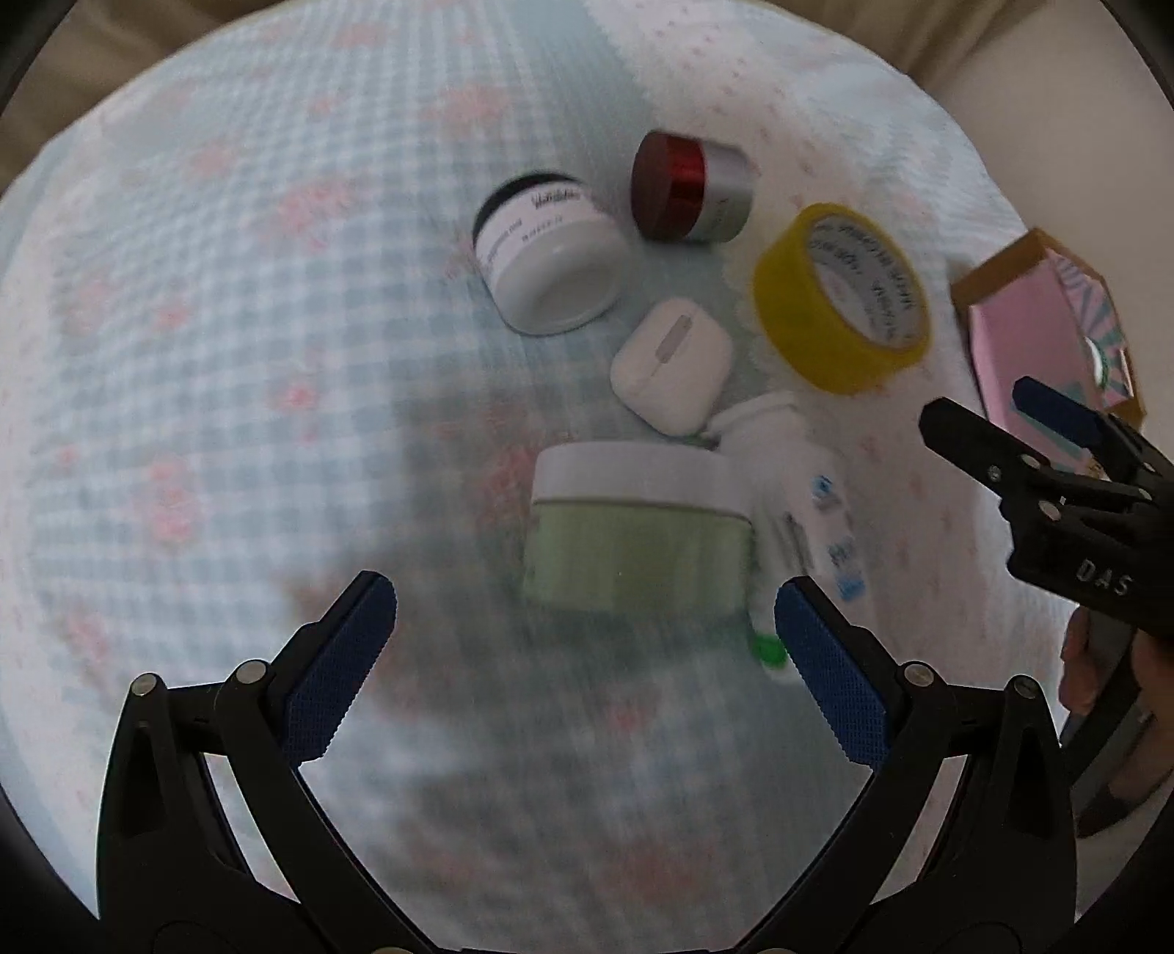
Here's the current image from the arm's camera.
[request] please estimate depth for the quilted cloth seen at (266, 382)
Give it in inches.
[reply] 5.4 inches
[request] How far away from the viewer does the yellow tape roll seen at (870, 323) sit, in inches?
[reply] 8.2 inches
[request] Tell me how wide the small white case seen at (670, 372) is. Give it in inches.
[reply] 1.6 inches
